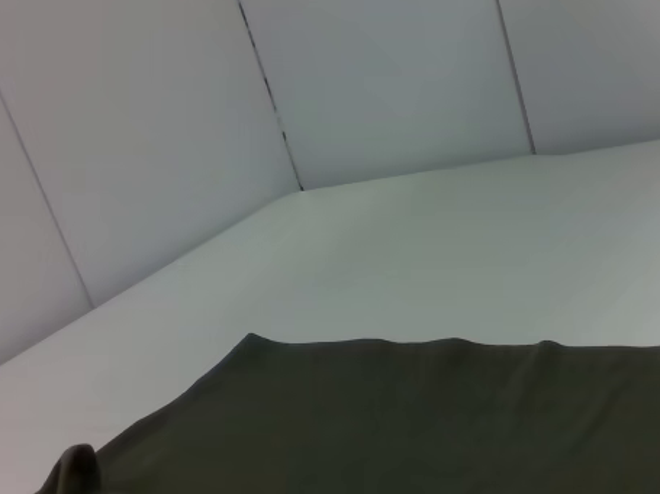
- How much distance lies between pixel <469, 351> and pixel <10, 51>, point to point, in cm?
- 63.9 cm
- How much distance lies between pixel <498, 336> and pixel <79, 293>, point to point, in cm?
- 58.4 cm
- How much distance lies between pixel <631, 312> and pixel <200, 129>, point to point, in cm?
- 73.0 cm
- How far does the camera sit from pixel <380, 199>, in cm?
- 109.0 cm
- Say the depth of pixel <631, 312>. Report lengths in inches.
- 22.4 in
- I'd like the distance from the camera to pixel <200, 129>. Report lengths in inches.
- 46.0 in
